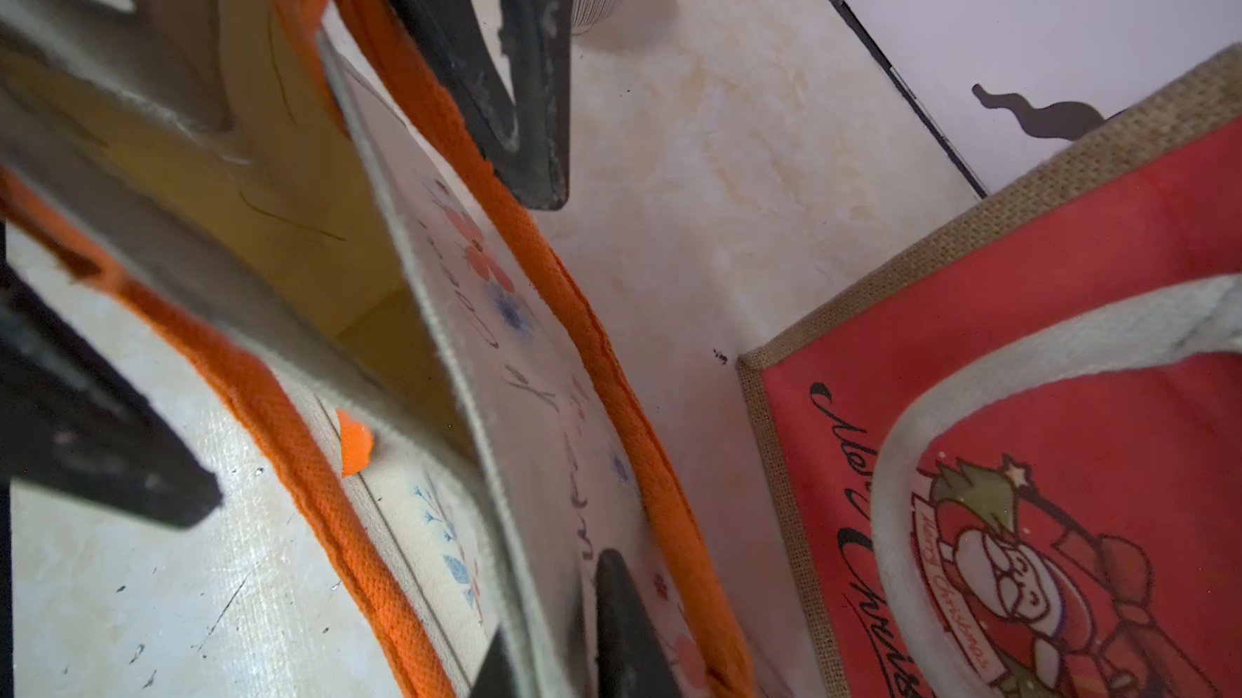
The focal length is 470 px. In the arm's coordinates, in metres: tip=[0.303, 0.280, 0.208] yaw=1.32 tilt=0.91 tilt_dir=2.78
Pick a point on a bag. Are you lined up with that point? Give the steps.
Bag: at (1031, 375)
Going straight down, the gripper lands at: (575, 583)
Offset right in the picture ~ 0.136 m
Offset up in the picture ~ 0.050 m
Picture right, in the arm's axes = (cos(yaw), sin(yaw)) = (cos(1.32), sin(1.32)) = (0.248, 0.969)
Picture up, in the arm's axes = (-sin(yaw), cos(yaw)) = (-0.969, 0.248)
Move = offset right * picture right + offset up * picture up = 0.136 * (0.248, 0.969) + 0.050 * (-0.969, 0.248) = (-0.015, 0.144) m
Goal = tip + move = (0.303, 0.280) + (-0.015, 0.144) = (0.288, 0.424) m
Length of the move = sqrt((-0.015)**2 + 0.144**2) = 0.145 m
Lined up (within 0.02 m)? 0.145 >= 0.02, so no
